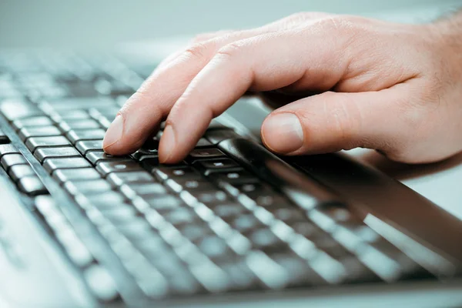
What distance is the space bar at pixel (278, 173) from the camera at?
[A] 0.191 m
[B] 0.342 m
B
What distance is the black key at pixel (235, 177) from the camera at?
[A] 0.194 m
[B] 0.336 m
B
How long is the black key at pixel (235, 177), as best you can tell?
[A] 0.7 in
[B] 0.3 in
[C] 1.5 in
A
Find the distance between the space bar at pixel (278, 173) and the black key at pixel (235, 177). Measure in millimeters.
18 mm
